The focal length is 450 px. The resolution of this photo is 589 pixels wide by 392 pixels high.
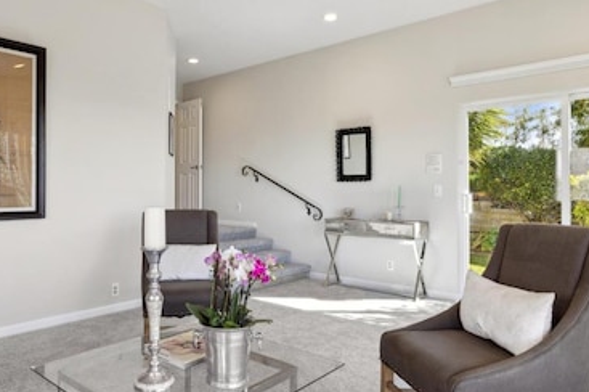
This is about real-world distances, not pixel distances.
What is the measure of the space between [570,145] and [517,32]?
1084mm

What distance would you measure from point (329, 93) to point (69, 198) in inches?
126

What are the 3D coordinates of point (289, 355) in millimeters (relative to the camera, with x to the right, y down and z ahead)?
(-30, 685, 1942)

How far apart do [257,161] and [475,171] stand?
2.73 m

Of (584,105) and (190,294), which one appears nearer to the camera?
(190,294)

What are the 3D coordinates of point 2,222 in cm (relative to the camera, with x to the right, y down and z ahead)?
(-211, 19, 305)

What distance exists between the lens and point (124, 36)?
3821mm

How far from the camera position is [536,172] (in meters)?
4.29

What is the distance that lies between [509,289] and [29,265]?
313 centimetres

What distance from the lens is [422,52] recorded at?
4.76 m

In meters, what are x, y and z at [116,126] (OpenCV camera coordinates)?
(-1.55, -0.60, 3.77)

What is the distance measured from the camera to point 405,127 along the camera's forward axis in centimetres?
489

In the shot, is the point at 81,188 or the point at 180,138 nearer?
the point at 81,188

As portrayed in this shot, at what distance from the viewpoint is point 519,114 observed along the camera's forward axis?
14.3 feet

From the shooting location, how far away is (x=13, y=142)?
3082 mm

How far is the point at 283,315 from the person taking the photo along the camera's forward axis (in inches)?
153

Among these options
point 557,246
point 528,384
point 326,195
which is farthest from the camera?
point 326,195

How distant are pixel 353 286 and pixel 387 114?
1.91 m

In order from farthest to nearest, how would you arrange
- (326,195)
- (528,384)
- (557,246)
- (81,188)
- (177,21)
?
(326,195) > (177,21) > (81,188) > (557,246) > (528,384)

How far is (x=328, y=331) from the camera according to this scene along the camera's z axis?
138 inches

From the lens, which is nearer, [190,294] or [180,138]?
[190,294]

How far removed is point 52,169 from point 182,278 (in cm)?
139

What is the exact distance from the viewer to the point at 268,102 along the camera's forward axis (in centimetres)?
599
